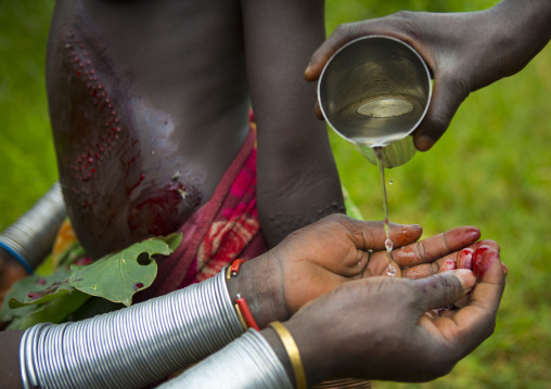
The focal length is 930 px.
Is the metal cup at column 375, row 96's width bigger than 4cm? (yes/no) Yes
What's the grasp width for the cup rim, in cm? 8.2cm
